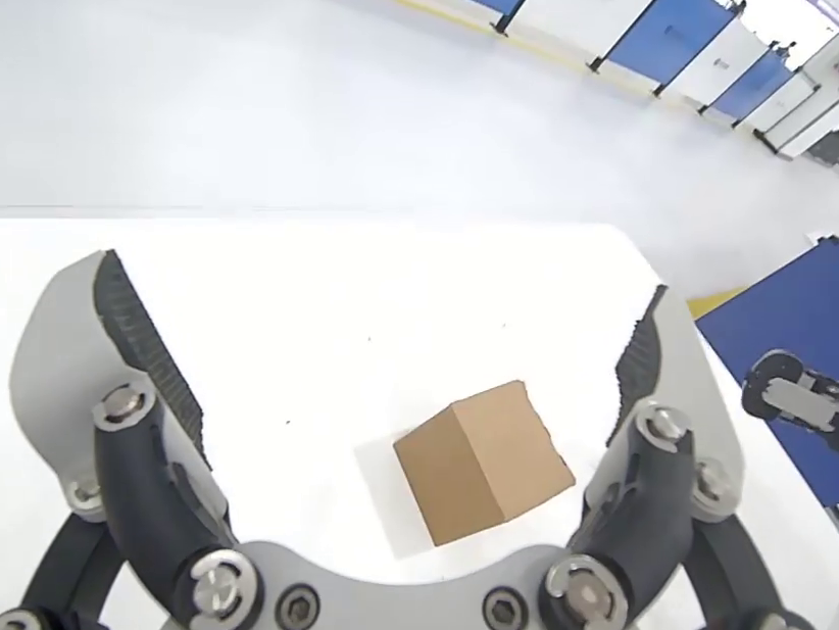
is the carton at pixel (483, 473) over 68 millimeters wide Yes.
